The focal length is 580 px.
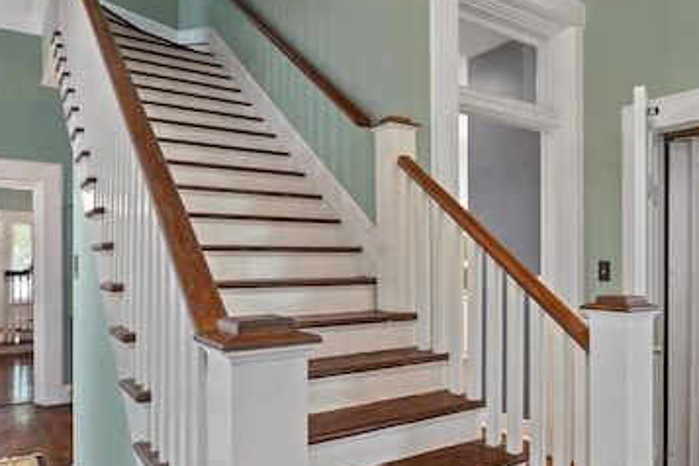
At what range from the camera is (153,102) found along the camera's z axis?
3.90 metres

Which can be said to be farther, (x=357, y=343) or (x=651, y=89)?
(x=651, y=89)

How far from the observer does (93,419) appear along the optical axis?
9.96ft

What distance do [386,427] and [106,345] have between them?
51.8 inches

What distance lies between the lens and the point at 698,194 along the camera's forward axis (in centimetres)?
305

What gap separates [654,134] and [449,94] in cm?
105

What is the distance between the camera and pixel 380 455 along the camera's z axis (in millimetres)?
1984

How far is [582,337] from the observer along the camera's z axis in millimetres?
1714

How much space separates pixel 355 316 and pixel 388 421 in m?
0.66

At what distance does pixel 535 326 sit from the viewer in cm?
199

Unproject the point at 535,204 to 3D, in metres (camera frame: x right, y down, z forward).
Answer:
(1.35, -0.20, 4.06)

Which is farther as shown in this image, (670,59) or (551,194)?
(551,194)

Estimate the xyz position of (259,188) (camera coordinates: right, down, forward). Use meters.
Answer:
(-0.46, -0.23, 3.31)

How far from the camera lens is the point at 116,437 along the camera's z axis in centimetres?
246

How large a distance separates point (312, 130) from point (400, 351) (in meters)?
1.52

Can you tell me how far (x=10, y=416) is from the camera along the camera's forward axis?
527 centimetres

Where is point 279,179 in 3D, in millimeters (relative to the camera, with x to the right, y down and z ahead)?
(-375, -297, 3449)

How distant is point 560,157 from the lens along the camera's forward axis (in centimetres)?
337

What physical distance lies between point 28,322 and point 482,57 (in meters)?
8.90

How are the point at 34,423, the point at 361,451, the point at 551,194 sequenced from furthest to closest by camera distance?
the point at 34,423 → the point at 551,194 → the point at 361,451

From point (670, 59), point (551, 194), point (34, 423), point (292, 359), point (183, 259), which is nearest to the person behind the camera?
point (292, 359)

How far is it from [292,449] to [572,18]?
309 centimetres

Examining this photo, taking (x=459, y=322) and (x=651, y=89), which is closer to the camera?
(x=459, y=322)
